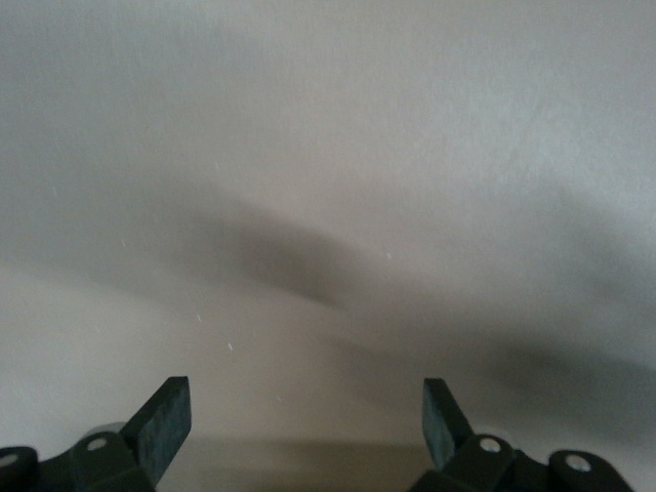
depth separation the surface at <474, 49> to the surface at <288, 255> ... 0.035 m.
the surface at <612, 154> camera depth ... 0.197 m.
point-to-point distance the surface at <612, 154>–the surface at <288, 255> ... 0.173 m.
the surface at <490, 288> distance to camera ... 0.223 m.
the surface at <456, 221> distance from viewpoint ... 0.209 m.
depth at the surface at <413, 99> ... 0.189 m.
the surface at <297, 121> depth estimate ... 0.192 m.
